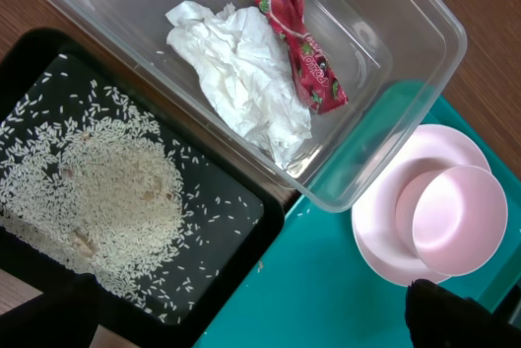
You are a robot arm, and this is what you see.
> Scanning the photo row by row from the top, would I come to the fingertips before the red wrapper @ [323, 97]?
No.
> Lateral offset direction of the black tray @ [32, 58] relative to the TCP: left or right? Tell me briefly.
Going by the photo, left.
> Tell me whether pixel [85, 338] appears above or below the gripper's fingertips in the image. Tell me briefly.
Pixel [85, 338] appears below the gripper's fingertips in the image.
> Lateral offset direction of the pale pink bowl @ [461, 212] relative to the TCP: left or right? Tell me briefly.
Going by the photo, right.
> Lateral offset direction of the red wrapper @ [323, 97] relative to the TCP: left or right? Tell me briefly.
Going by the photo, right.
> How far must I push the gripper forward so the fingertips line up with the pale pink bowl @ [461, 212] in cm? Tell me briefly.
About 26.0 centimetres, forward only.
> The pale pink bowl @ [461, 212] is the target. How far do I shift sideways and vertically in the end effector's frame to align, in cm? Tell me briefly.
It's 25.1 centimetres right and 13.6 centimetres down.
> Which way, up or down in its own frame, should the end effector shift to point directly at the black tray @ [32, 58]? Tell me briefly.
Shift up.
